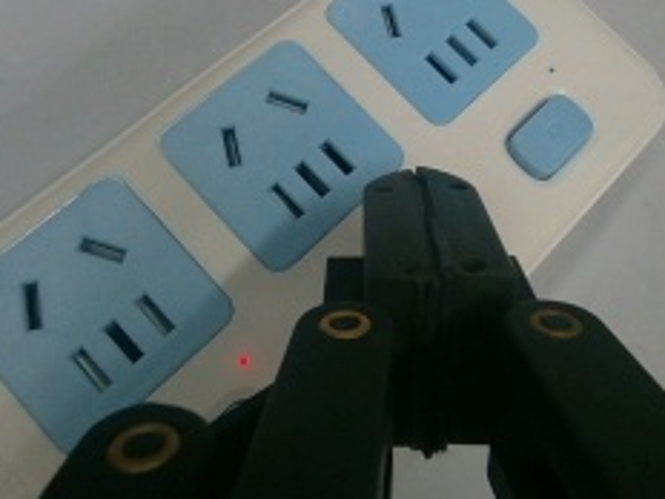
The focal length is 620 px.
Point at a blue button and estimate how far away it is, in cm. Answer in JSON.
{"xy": [546, 136], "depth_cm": 12.5}
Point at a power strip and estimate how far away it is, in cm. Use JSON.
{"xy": [222, 184], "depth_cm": 11.3}
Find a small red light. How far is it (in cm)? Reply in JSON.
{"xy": [245, 359], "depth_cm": 10.5}
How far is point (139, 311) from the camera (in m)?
0.10
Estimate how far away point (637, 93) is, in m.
0.13
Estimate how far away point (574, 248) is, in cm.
15.2
